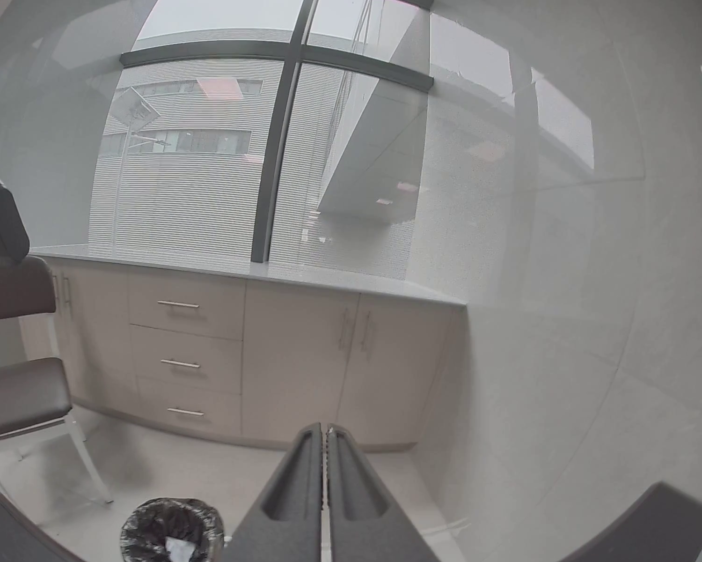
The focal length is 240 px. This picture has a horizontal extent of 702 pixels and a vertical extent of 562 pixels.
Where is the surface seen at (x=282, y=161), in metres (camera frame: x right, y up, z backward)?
(-0.337, 0.615, -1.151)

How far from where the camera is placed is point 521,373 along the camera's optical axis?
0.594 m

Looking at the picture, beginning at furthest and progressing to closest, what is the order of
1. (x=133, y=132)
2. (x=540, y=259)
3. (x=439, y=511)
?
(x=133, y=132), (x=439, y=511), (x=540, y=259)

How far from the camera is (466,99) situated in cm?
92.5

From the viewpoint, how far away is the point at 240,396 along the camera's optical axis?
30.93 inches

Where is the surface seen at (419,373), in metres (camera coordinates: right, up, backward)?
(0.277, -0.360, -0.910)

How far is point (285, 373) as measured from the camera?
0.803m

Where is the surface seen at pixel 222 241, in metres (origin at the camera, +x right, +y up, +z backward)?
(-0.654, 0.212, -1.139)

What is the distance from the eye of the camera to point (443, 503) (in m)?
0.702

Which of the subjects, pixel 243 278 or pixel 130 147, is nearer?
pixel 243 278

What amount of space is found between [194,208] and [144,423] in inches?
43.56

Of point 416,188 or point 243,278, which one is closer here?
point 243,278

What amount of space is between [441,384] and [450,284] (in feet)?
1.358

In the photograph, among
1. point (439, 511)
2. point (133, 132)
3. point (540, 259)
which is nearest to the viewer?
point (540, 259)

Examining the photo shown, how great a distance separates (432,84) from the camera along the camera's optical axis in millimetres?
1221

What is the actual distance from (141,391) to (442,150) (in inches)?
69.23

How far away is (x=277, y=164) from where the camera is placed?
1.109m

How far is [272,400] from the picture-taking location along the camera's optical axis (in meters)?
0.811

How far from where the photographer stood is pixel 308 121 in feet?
3.800

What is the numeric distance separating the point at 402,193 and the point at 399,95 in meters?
0.611

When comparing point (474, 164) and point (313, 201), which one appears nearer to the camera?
point (474, 164)

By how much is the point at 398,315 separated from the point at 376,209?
2.236 feet

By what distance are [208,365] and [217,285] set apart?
302 mm
